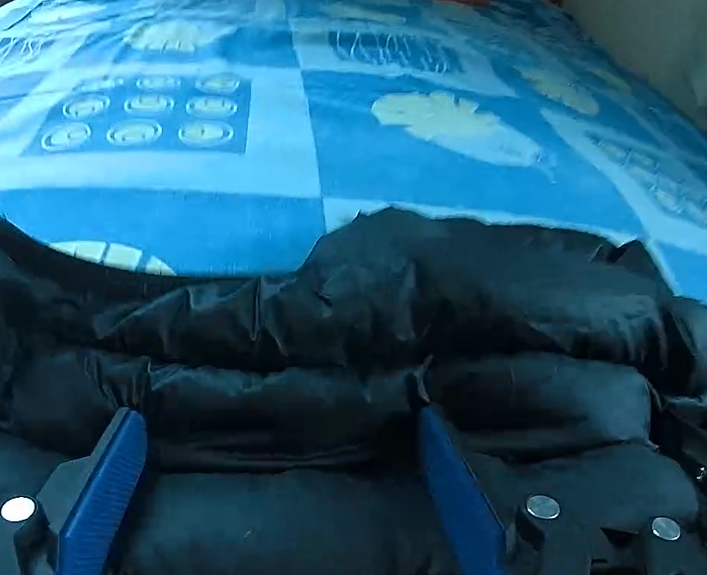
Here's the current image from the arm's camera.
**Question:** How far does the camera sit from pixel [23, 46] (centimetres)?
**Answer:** About 40.1 centimetres.

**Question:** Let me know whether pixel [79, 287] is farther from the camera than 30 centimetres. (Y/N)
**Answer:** N.

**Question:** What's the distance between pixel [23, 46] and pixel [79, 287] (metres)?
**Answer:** About 0.498 metres.

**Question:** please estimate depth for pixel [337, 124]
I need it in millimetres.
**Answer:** About 320 millimetres.

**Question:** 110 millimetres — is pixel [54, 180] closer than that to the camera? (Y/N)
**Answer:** N.

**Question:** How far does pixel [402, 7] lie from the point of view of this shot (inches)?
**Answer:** About 28.3 inches.

